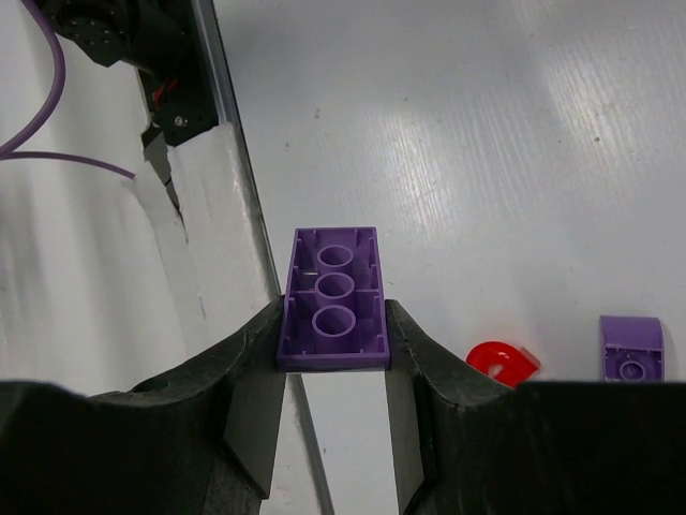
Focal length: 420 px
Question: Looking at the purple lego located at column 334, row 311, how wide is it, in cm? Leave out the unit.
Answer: 3.1

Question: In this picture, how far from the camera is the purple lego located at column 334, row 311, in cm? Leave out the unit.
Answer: 12.8

